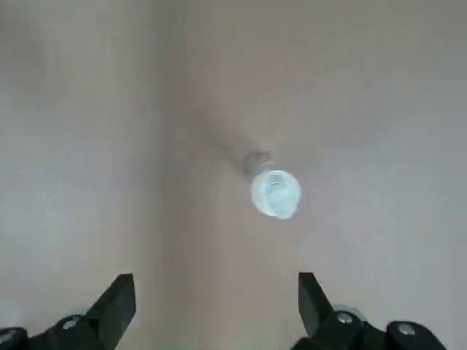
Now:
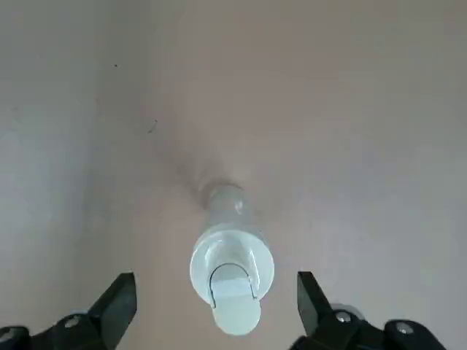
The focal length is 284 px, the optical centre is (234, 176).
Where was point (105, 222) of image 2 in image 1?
[175, 195]
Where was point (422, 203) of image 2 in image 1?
[406, 147]
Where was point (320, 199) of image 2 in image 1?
[327, 156]
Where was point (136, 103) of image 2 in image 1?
[184, 108]
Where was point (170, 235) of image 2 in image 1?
[222, 198]
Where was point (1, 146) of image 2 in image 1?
[99, 154]
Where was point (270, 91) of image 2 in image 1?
[278, 83]
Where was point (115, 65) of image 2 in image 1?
[166, 84]
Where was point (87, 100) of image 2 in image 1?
[150, 112]
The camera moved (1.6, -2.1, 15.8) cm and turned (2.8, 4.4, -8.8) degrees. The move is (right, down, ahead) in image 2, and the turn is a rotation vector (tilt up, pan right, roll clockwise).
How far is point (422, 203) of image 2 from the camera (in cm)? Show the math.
Same point in image 1: (406, 147)
Lens distortion: small
With the camera's turn undone = (406, 147) rotated by (-2.8, -4.4, 8.8) degrees = (379, 186)
Disparity in x = 379 - 422 = -43 px
Pixels from centre = 379 - 234 = 145 px
Depth = (focal length · move right - pixels from centre · move ahead) / disparity = (284 · 1.6 - 145 · 15.8) / (-43) = (454.4 - 2291) / (-43) = -1836.6 / (-43) = 42.7 cm
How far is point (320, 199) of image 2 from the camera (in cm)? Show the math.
Same point in image 1: (327, 156)
Lens distortion: small
With the camera's turn undone = (327, 156) rotated by (-2.8, -4.4, 8.8) degrees = (304, 183)
Disparity in x = 304 - 320 = -16 px
Pixels from centre = 304 - 234 = 70 px
Depth = (focal length · move right - pixels from centre · move ahead) / disparity = (284 · 1.6 - 70 · 15.8) / (-16) = (454.4 - 1106) / (-16) = -651.6 / (-16) = 40.7 cm
